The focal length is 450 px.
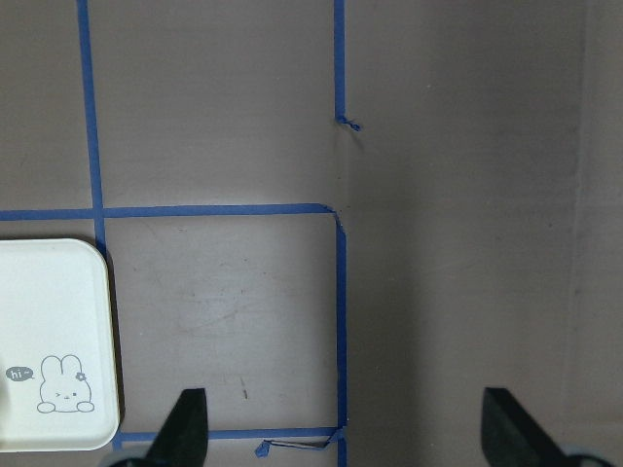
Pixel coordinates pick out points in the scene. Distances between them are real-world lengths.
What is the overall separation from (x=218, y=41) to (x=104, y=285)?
263 millimetres

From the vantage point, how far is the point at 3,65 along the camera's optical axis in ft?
1.39

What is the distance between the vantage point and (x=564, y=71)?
0.44m

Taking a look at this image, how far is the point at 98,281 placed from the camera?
451 mm

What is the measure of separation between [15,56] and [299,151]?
0.28 metres

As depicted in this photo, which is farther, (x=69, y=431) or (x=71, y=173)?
(x=69, y=431)

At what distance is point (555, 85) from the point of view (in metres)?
0.44

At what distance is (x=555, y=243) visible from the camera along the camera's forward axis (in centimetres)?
45.8

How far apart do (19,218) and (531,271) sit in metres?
0.52

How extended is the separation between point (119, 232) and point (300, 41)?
0.839ft

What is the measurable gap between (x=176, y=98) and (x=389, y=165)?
21.5cm

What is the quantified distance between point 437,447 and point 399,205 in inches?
10.44

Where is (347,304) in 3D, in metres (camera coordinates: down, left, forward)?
(0.070, -0.034, 0.463)

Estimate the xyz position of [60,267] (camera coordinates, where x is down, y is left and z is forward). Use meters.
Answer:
(0.032, 0.252, 0.449)

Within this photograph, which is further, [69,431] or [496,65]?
[69,431]

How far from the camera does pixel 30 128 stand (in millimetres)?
432

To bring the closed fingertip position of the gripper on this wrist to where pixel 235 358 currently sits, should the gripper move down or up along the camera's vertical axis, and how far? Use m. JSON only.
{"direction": "down", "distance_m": 0.070}

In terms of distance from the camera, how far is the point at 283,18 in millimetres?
424

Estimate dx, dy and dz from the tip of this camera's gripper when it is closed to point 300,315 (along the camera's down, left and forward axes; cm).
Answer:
(2.5, 2.6, 30.3)

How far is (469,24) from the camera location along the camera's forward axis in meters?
0.43

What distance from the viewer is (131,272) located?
454 mm

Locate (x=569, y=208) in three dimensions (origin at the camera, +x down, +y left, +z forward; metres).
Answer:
(-0.027, -0.258, 0.454)

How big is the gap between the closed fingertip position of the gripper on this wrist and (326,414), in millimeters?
345

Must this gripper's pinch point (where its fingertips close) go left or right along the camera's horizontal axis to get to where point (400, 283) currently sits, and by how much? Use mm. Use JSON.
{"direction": "right", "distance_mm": 76}

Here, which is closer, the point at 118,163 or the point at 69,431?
the point at 118,163
